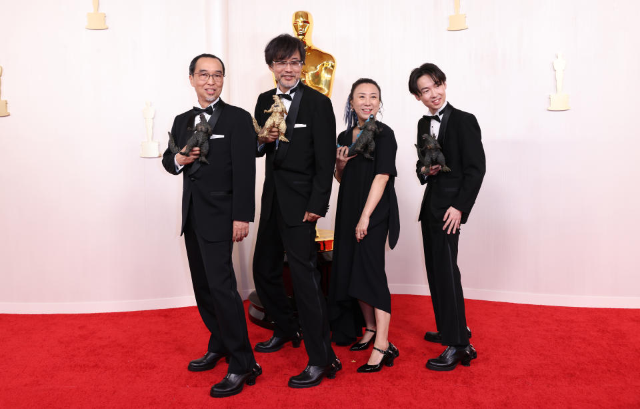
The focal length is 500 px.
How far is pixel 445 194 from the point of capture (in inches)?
108

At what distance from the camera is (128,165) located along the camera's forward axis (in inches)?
156

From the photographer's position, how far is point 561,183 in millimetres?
3963

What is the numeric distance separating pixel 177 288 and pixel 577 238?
3229mm

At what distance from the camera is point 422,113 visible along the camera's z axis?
4391mm

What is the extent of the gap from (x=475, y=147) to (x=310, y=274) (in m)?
1.09

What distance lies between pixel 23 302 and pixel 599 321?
170 inches

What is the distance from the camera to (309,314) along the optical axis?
2.51 metres

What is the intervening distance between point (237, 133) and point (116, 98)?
1953 millimetres

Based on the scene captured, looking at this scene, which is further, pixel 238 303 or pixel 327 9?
pixel 327 9

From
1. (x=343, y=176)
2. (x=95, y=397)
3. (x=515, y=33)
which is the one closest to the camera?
(x=95, y=397)

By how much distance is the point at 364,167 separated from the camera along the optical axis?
9.27 ft

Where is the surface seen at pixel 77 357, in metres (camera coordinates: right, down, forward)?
(-1.45, 0.91, 3.00)

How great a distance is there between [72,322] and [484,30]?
3.95 metres

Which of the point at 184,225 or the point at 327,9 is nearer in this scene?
the point at 184,225

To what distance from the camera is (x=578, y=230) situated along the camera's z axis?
3.95m

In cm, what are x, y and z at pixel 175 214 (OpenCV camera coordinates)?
(-118, 8, 408)

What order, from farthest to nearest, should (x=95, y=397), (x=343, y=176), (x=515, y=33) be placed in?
1. (x=515, y=33)
2. (x=343, y=176)
3. (x=95, y=397)

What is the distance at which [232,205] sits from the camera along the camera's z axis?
97.1 inches

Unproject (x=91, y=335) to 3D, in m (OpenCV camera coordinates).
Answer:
(-1.55, 0.89, 3.40)

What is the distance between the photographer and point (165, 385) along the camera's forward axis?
8.46 ft

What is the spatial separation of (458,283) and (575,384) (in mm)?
729

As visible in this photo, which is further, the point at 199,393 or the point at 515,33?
the point at 515,33
